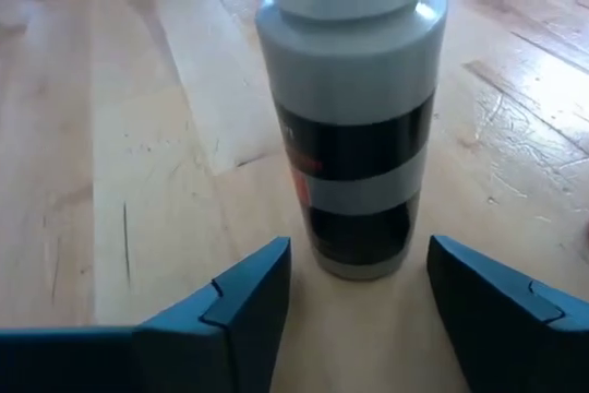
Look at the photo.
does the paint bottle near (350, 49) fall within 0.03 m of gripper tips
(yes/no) No.
